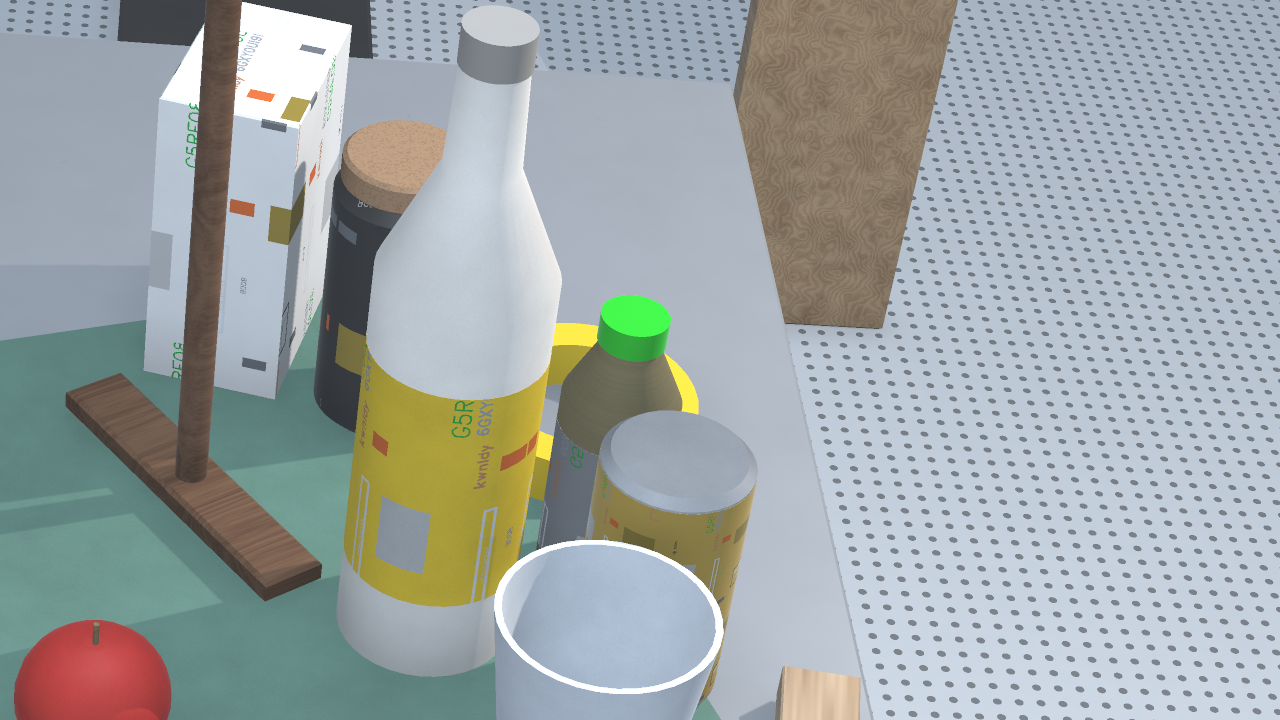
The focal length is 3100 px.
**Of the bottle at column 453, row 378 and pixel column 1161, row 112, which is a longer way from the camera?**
pixel column 1161, row 112

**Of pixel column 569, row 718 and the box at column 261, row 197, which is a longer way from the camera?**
box at column 261, row 197

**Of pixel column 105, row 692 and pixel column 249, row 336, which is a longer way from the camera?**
pixel column 249, row 336

